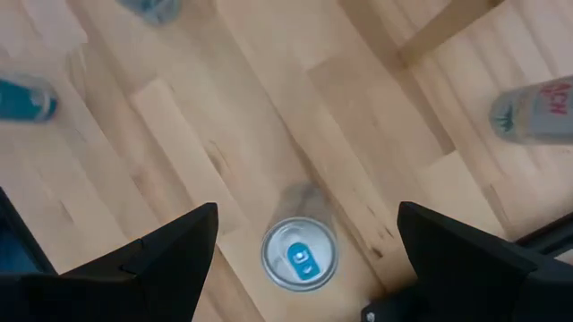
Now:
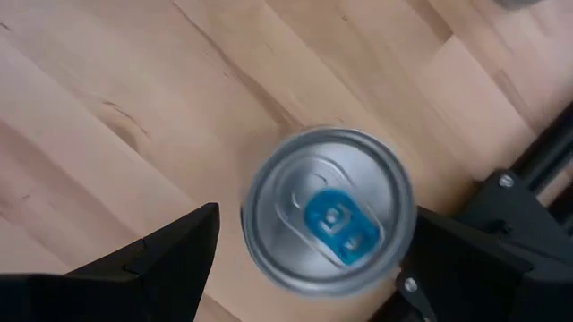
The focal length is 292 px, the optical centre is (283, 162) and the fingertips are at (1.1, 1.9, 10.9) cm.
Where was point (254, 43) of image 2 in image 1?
[309, 128]
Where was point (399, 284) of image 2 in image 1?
[363, 316]
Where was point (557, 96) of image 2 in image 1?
[541, 217]
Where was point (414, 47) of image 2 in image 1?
[422, 153]
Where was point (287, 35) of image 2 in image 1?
[333, 127]
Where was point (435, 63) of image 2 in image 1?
[435, 168]
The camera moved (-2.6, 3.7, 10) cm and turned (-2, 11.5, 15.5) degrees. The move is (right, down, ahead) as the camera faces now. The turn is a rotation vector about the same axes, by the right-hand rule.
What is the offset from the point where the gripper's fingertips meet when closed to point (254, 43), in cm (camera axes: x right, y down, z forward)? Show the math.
In image 1: (309, 128)
Lens distortion: small
Without the rotation = (309, 128) rotated by (2, -11.5, -15.5) degrees = (239, 120)
Shift in y = 120 - 43 = 77 px
Pixels from centre = 120 - 162 = -42 px
Depth = (focal length * move down - pixels from centre * move ahead) / shift = (292 * 3.7 - (-42) * 10) / 77 = (1080.4 - (-420)) / 77 = 1500.4 / 77 = 19.5 cm
Right of the camera = (x - centre x) * depth / focal length = (254 - 283) * 19.5 / 292 = -1.9 cm
Down from the camera = (y - centre y) * depth / focal length = (43 - 162) * 19.5 / 292 = -7.9 cm
Offset = (right, down, depth) - fingertips = (-1.9, -7.9, 19.5) - (1.1, 1.9, 10.9) = (-3.0, -9.8, 8.6) cm
Would closing now pinch that exact spot? no
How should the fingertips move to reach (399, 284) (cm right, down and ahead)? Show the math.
In image 1: (363, 316)
Lens distortion: small
Without the rotation = (363, 316) rotated by (2, -11.5, -15.5) degrees = (337, 279)
Shift in x = 337 - 399 = -62 px
Pixels from centre = 337 - 283 = 54 px
Depth = (focal length * move right - pixels from centre * move ahead) / shift = (292 * (-2.6) - 54 * 10) / (-62) = (-759.2 - 540) / (-62) = -1299.2 / (-62) = 21.0 cm
Right of the camera = (x - centre x) * depth / focal length = (399 - 283) * 21.0 / 292 = 8.3 cm
Down from the camera = (y - centre y) * depth / focal length = (284 - 162) * 21.0 / 292 = 8.8 cm
Offset = (right, down, depth) - fingertips = (8.3, 8.8, 21.0) - (1.1, 1.9, 10.9) = (7.2, 6.9, 10.1) cm
Would closing now pinch that exact spot? no
